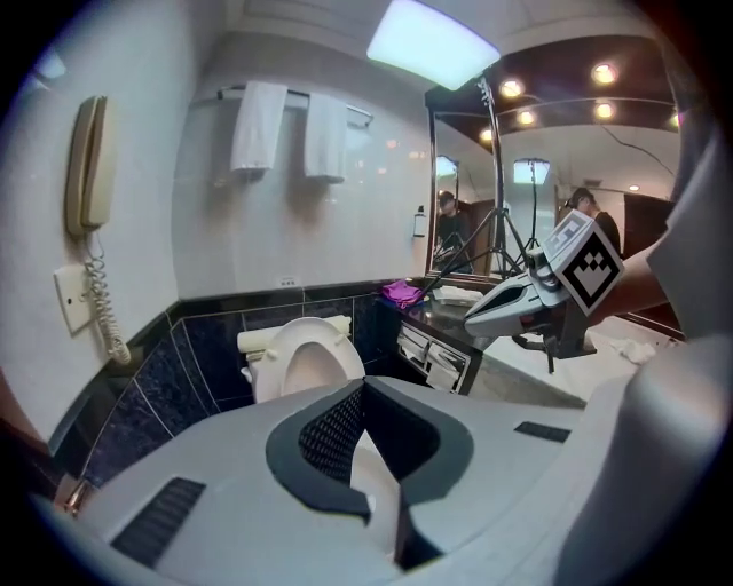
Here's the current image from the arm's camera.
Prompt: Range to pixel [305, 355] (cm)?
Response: 50.5 centimetres

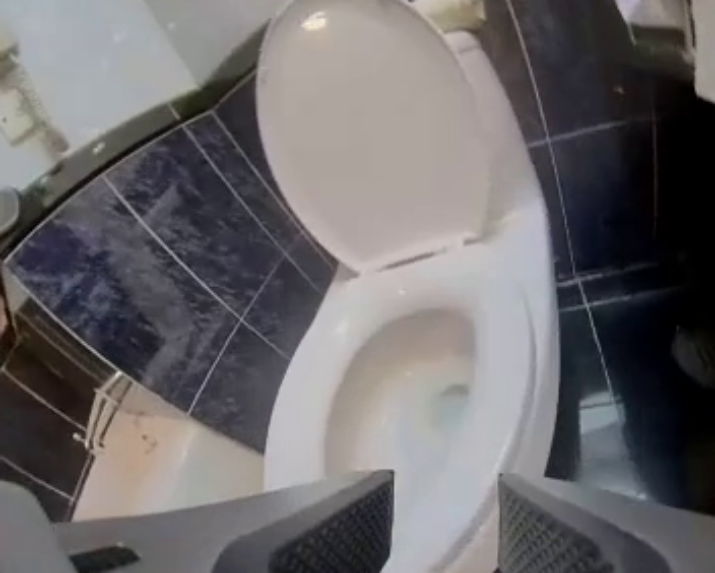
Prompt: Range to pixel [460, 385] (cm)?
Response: 49.2 centimetres

